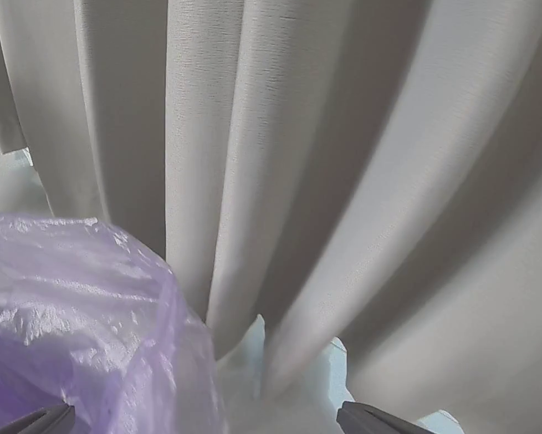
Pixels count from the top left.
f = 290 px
> Point (201, 65) is how far from the camera in cm? Just the number.
16.4
> Point (211, 26) is how far from the camera in cm? Just the number.
14.9
> Point (463, 311) is how far from the camera in cm? Just the number.
23.4
> Point (438, 244) is how far from the camera in cm? Just the number.
25.4
> Point (257, 398) is how far from the camera in cm? Just the number.
36.1
> Point (439, 114) is how far from the camera in cm? Just the number.
12.6
